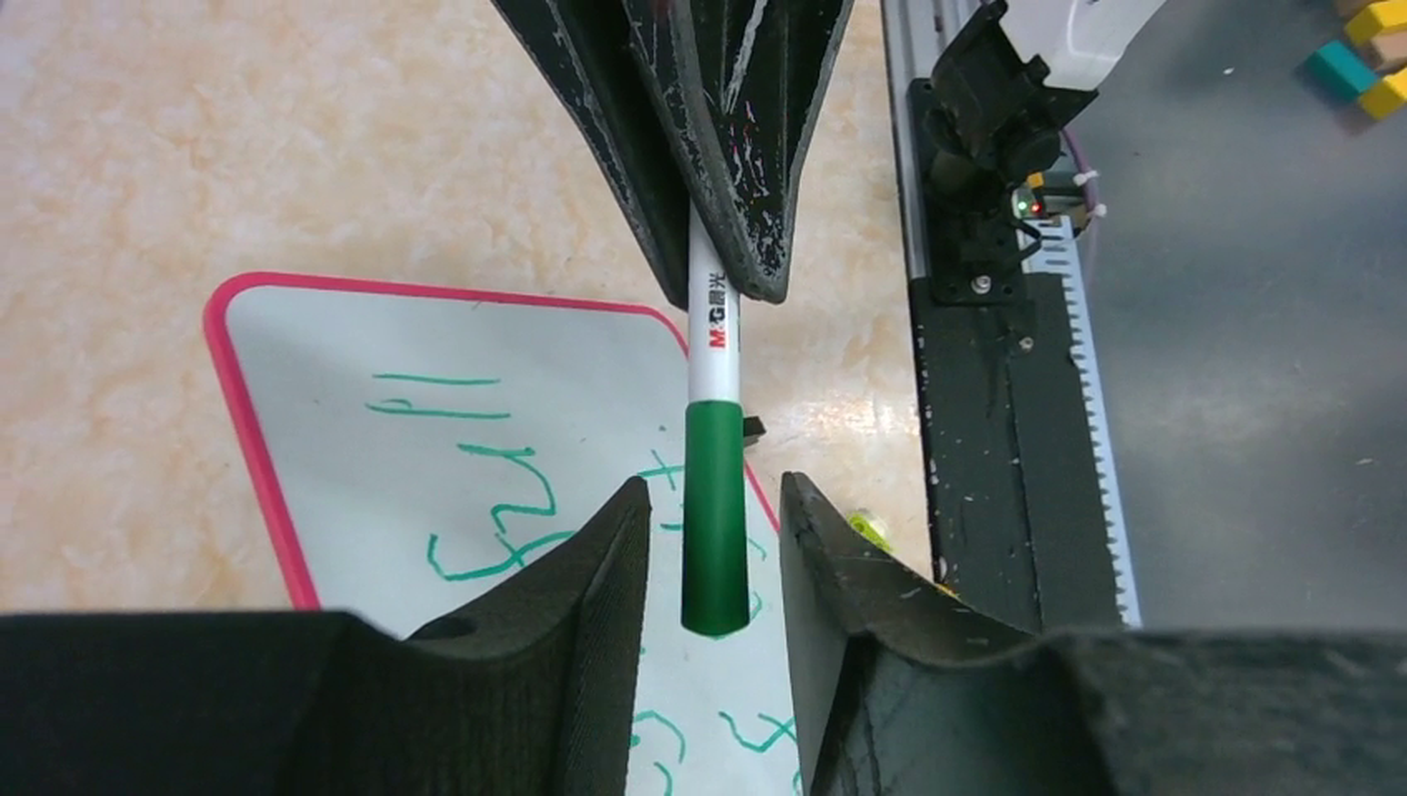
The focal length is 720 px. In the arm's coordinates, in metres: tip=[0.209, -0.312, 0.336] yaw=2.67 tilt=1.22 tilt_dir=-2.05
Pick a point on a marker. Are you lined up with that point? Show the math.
Marker: pixel (715, 514)
Where the gripper would land, going straight down: (715, 490)
Gap right in the picture ≈ 0.000 m
Gap up in the picture ≈ -0.008 m
Picture right, in the arm's axes = (cos(yaw), sin(yaw)) = (cos(2.67), sin(2.67)) = (-0.891, 0.454)
Picture up, in the arm's axes = (-sin(yaw), cos(yaw)) = (-0.454, -0.891)
Move = gap right × picture right + gap up × picture up = 0.000 × (-0.891, 0.454) + (-0.008) × (-0.454, -0.891) = (0.004, 0.007) m
Target = tip + move = (0.209, -0.312) + (0.004, 0.007) = (0.213, -0.305) m
Distance to move = √(0.004² + 0.007²) = 0.008 m
Lined up (within 0.02 m)? 0.008 < 0.02, so yes
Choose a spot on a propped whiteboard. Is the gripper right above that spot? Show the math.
Propped whiteboard: pixel (452, 413)
Where the gripper would land, going straight down: (715, 490)
Gap right in the picture ≈ -0.110 m
Gap up in the picture ≈ 0.063 m
Picture right, in the arm's axes = (cos(yaw), sin(yaw)) = (cos(2.67), sin(2.67)) = (-0.891, 0.454)
Picture up, in the arm's axes = (-sin(yaw), cos(yaw)) = (-0.454, -0.891)
Move = gap right × picture right + gap up × picture up = -0.110 × (-0.891, 0.454) + 0.063 × (-0.454, -0.891) = (0.069, -0.106) m
Target = tip + move = (0.209, -0.312) + (0.069, -0.106) = (0.278, -0.418) m
Distance to move = √(0.069² + (-0.106)²) = 0.126 m
Lined up (within 0.02 m)? 0.126 ≥ 0.02, so no
